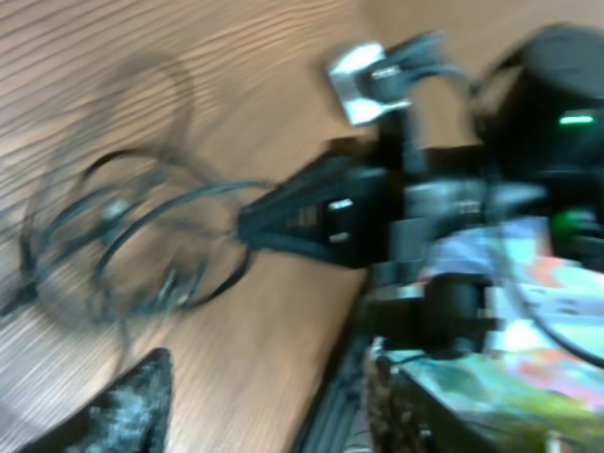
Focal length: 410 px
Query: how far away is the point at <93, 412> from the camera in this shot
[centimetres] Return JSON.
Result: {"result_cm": 6.2}
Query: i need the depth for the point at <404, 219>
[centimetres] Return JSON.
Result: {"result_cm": 22.5}
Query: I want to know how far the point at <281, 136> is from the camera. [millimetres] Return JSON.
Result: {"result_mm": 507}
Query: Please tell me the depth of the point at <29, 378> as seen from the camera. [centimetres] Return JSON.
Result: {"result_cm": 24.2}
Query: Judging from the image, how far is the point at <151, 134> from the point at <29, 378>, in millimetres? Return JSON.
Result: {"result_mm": 213}
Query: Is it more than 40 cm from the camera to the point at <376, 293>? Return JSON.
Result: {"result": true}
